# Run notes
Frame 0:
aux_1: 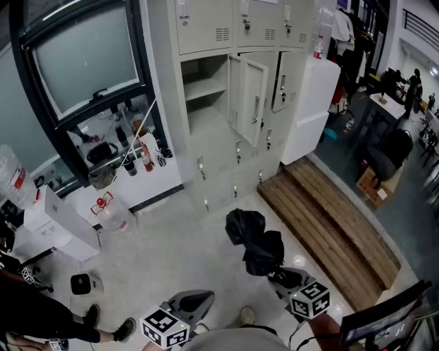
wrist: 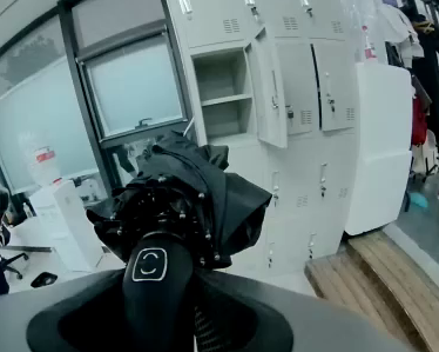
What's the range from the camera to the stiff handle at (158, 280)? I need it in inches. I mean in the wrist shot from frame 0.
3.1 inches.
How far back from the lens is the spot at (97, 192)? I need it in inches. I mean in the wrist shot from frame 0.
64.5 inches.
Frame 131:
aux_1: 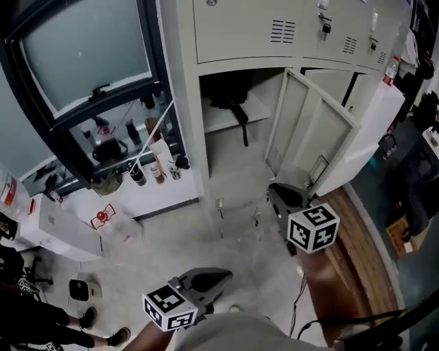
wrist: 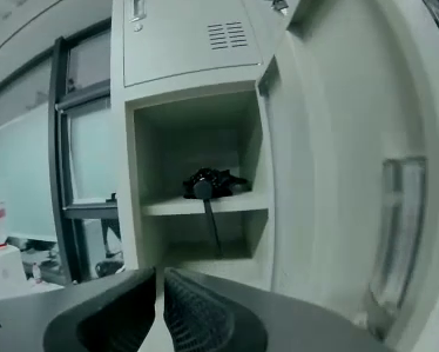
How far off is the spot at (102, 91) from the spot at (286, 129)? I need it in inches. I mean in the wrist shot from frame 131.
47.9 inches.
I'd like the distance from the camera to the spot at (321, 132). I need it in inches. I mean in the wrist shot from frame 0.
35.9 inches.
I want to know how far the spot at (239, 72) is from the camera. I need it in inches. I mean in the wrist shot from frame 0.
38.6 inches.
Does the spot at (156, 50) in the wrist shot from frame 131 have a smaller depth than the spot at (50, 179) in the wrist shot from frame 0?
Yes.
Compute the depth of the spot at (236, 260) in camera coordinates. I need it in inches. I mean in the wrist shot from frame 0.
43.8 inches.
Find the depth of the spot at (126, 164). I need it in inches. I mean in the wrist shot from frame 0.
61.9 inches.
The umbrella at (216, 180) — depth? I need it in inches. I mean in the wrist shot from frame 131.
16.9 inches.
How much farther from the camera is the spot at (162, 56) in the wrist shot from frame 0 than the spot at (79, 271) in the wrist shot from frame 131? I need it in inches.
12.0 inches.
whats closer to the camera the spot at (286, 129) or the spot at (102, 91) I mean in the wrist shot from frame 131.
The spot at (286, 129).
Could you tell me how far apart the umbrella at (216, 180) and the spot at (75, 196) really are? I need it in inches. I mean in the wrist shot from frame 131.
47.4 inches.
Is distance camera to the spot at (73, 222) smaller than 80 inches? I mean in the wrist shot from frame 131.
Yes.
